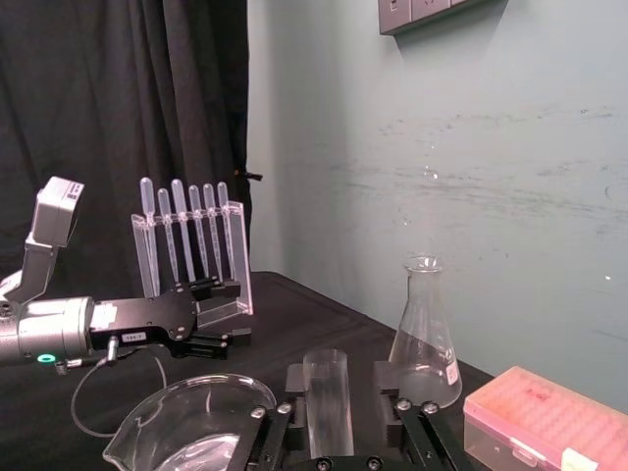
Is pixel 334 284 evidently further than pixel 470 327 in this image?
Yes

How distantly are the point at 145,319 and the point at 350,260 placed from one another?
2.534 feet

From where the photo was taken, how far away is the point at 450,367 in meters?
0.41

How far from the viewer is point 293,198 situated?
129.6cm

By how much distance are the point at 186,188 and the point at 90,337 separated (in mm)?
652

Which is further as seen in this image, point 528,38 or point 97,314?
point 528,38

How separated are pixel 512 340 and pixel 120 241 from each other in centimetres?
106.6

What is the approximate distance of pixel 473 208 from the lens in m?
0.74

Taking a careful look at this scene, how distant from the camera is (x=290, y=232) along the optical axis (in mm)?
1360

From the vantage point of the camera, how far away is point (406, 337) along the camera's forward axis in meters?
0.41

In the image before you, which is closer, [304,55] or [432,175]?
[432,175]

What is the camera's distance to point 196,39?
0.88m

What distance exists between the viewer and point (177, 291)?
0.42m

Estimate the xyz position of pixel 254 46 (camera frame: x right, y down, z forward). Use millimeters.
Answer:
(-217, -670, 1318)

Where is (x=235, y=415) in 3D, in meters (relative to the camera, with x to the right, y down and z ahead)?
(-0.059, 0.124, 0.274)

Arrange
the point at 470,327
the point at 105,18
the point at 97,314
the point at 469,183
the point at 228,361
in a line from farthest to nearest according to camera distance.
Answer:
the point at 105,18, the point at 470,327, the point at 469,183, the point at 228,361, the point at 97,314

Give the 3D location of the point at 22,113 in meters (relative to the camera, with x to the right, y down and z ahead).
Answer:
(-0.770, -0.334, 0.996)

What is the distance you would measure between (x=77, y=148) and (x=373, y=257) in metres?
0.87

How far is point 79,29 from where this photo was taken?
100.9 cm

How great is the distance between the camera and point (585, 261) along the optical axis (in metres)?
0.60

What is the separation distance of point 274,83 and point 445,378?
3.668 ft

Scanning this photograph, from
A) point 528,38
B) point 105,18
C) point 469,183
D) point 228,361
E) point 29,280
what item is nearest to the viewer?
point 29,280

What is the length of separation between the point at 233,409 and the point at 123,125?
3.340ft
